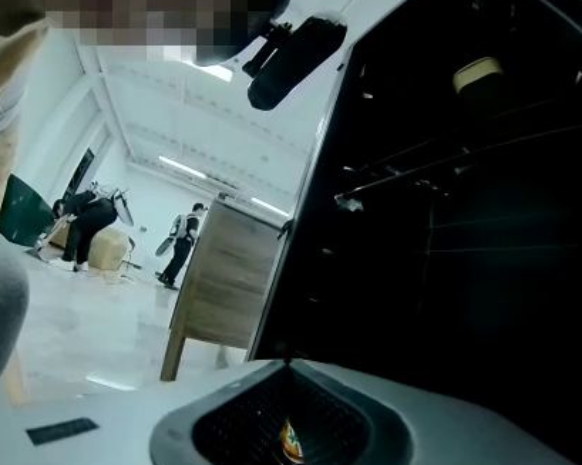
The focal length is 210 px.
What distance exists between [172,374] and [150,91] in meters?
4.395

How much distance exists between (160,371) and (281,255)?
948 mm

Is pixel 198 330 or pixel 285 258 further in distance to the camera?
pixel 198 330

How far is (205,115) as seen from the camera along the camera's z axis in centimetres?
349.9

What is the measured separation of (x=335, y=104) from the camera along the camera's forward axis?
0.334 metres

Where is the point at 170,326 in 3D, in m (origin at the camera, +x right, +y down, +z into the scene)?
(-0.917, 0.693, 1.405)

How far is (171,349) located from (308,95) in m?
3.058

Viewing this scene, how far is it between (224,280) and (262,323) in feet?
2.062

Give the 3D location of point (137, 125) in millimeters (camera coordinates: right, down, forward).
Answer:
(-3566, -2562, 4212)

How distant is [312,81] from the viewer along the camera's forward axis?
239.9cm

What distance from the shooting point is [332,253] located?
11.20 inches

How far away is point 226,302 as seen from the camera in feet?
2.634

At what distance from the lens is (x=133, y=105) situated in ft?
11.579

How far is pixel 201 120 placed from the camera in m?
3.659

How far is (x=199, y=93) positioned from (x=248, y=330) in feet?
11.957

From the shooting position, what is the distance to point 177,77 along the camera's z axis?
8.936 ft

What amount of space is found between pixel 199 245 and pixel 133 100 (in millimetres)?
4607

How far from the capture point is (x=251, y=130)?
360.4cm

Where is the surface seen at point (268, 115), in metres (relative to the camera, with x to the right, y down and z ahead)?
(-0.356, -1.837, 3.195)
